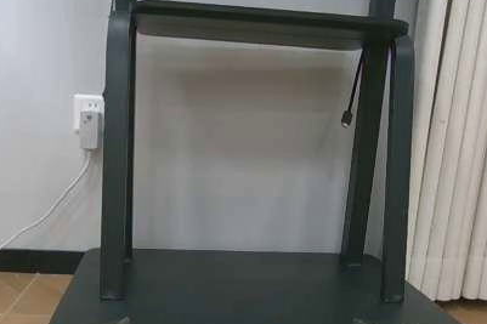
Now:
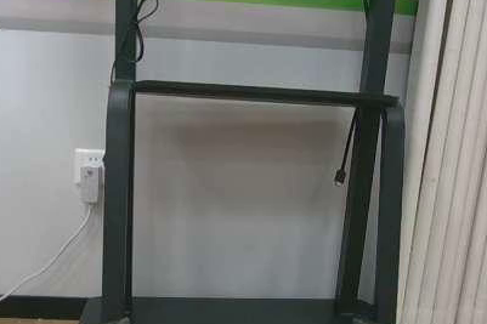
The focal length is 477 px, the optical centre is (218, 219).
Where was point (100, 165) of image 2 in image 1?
[99, 109]
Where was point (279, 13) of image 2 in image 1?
out of view
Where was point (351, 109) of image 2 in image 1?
[358, 51]
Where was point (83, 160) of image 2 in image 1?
[82, 106]
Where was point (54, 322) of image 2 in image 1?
[51, 275]
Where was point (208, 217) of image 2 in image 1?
[210, 167]
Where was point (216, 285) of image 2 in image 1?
[219, 239]
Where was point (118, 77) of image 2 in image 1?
[118, 5]
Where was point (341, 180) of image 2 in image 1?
[348, 122]
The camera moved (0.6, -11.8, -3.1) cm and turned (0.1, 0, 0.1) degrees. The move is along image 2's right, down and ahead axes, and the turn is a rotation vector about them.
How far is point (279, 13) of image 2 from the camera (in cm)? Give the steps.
Match in image 1: out of view, so can't triangulate
Depth ≈ 106.2 cm
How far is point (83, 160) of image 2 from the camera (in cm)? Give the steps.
Match in image 1: (82, 106)
Lens distortion: small
Without the rotation = (82, 106) rotated by (-0.1, 0, -0.1) degrees = (82, 107)
Disparity in y = 107 - 160 = -53 px
Pixels from centre = 107 - 219 = -112 px
Depth = (focal length * move down - pixels from centre * move ahead) / disparity = (477 * (-11.8) - (-112) * (-3.1)) / (-53) = (-5628.6 - 347.2) / (-53) = -5975.8 / (-53) = 112.8 cm
